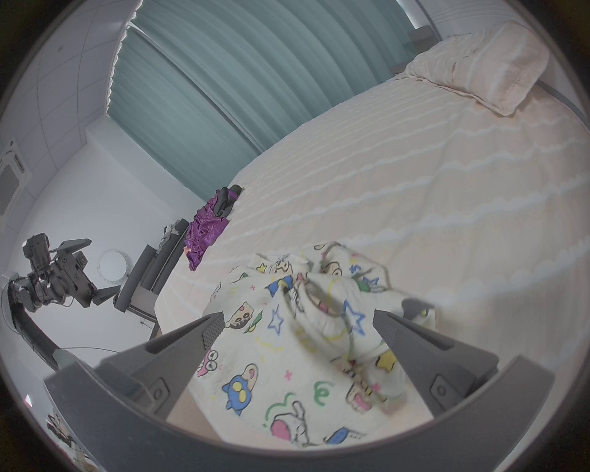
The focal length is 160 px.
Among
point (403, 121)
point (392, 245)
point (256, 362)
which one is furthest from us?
point (403, 121)

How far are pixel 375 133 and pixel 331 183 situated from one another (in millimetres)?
186

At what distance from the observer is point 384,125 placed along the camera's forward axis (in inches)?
12.14

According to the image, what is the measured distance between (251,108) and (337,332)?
1705 millimetres

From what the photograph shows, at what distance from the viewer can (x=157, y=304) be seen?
73.7cm

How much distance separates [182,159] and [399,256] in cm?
259.4

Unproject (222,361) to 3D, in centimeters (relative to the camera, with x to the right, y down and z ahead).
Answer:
(-8.4, 14.6, 14.6)

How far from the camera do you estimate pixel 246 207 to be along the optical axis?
22.26 inches

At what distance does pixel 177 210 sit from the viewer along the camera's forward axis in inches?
83.14

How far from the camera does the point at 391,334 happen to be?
0.066 m

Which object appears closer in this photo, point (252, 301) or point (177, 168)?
point (252, 301)

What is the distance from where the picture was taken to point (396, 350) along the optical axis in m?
0.060

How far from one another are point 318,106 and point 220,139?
110.3 cm

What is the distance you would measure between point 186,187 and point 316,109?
2269 mm

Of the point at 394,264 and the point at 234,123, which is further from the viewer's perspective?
the point at 234,123

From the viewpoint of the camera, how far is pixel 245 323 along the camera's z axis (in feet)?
0.596

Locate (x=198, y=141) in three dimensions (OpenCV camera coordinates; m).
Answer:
(-1.148, -1.139, 1.558)

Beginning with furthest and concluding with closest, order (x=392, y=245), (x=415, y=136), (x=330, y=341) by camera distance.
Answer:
1. (x=415, y=136)
2. (x=392, y=245)
3. (x=330, y=341)

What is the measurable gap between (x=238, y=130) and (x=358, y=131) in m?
1.485

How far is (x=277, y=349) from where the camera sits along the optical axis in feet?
0.387

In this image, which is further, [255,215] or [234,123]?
[234,123]

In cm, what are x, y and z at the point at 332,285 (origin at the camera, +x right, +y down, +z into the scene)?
(3.2, 4.1, 12.9)

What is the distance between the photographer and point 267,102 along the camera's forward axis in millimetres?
1129
